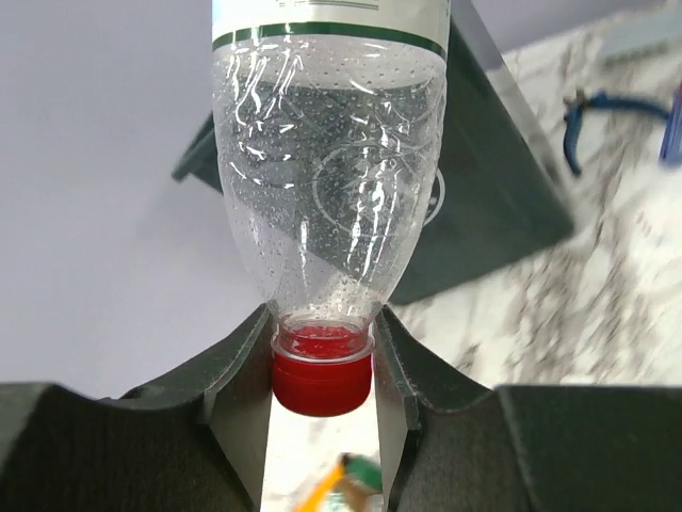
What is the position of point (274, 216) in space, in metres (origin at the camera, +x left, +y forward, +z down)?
(0.017, 0.099, -0.011)

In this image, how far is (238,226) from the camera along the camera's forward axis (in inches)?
4.18

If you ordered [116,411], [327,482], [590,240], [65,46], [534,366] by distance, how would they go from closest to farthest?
[116,411] < [534,366] < [590,240] < [327,482] < [65,46]

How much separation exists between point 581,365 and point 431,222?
196 millimetres

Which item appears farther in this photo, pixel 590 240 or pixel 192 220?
pixel 192 220

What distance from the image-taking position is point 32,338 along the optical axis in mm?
569

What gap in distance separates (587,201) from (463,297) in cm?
18.0

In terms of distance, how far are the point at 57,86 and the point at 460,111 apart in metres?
0.528

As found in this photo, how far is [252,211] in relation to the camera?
10.2 cm

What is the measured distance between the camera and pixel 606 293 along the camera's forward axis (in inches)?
15.71

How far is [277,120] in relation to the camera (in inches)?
3.66

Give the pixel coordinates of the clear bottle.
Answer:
(325, 192)

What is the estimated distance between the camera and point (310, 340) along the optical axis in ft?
0.370

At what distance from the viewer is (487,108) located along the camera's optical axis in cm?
34.5

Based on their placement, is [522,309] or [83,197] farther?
[83,197]

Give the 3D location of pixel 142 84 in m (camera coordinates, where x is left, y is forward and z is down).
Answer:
(0.291, 0.596, -0.254)

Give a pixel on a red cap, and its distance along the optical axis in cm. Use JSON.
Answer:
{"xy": [322, 378], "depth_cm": 11.3}

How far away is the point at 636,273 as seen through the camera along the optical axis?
389 millimetres

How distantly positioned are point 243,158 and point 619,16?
76.1cm
